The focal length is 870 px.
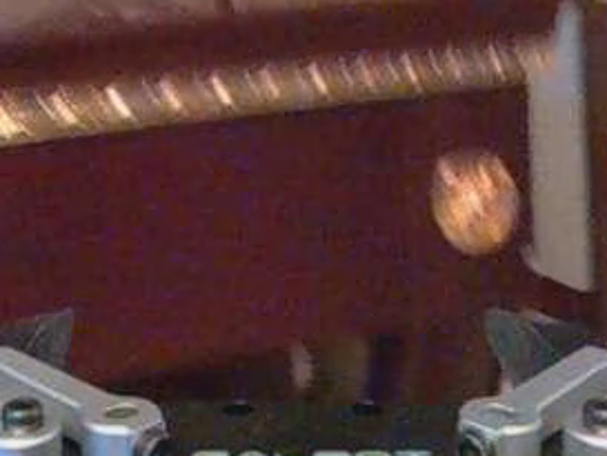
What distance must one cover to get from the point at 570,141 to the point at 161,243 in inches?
60.87

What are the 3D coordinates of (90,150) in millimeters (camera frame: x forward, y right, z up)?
(428, -107, 39)

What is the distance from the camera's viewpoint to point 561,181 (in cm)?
189.6

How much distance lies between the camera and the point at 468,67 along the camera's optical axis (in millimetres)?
469

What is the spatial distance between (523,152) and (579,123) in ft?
4.663

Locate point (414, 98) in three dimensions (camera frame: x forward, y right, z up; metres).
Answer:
(0.464, 0.059, 0.069)

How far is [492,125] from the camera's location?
19.01 inches

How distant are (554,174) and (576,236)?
0.140 metres

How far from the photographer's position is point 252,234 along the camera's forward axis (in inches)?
18.31

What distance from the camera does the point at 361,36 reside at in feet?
1.456

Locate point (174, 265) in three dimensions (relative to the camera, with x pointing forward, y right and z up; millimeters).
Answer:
(458, -68, -19)

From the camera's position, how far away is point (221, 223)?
0.460 meters

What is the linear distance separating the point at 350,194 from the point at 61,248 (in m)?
0.153

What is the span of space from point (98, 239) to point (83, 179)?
0.104 feet

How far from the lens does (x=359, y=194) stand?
470 millimetres

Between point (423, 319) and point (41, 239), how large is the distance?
0.212 m

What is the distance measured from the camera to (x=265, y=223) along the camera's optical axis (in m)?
0.464

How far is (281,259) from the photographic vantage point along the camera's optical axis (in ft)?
1.546
